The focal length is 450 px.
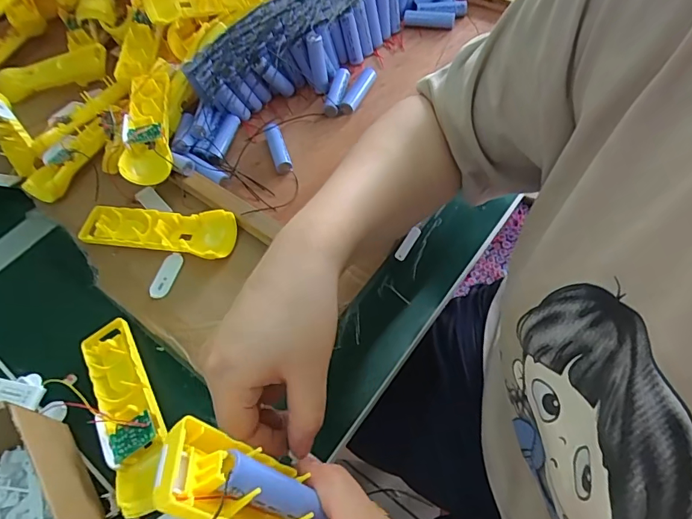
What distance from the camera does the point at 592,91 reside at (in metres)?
0.238

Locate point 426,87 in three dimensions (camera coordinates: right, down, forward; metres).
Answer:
(0.068, -0.145, 0.382)

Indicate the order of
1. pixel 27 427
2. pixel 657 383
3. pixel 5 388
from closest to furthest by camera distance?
pixel 657 383 → pixel 27 427 → pixel 5 388

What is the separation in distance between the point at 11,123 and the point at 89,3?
218 millimetres

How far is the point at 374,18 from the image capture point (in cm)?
57.2

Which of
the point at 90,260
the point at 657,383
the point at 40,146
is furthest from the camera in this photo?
the point at 40,146

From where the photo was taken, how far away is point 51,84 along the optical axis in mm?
635

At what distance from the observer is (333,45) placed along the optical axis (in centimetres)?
54.2

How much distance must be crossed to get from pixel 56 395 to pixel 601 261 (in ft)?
1.411

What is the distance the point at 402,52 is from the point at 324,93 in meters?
0.119

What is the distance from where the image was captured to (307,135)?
0.526 m

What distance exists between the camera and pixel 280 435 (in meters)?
0.270

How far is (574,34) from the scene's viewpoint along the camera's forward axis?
24.1cm

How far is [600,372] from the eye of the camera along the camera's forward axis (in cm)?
23.8

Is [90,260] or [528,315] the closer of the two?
[528,315]

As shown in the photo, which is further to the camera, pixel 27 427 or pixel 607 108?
pixel 27 427

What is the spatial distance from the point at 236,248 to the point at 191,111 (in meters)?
0.212

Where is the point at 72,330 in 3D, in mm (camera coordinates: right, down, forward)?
(-261, 68, 433)

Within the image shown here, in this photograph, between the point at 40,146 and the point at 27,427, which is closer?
the point at 27,427

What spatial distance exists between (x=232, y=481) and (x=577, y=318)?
0.647 feet

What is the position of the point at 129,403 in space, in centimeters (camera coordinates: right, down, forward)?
(-17.5, 11.6, 36.5)

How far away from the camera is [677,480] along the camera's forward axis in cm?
19.3

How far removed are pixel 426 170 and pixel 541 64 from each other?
0.116m
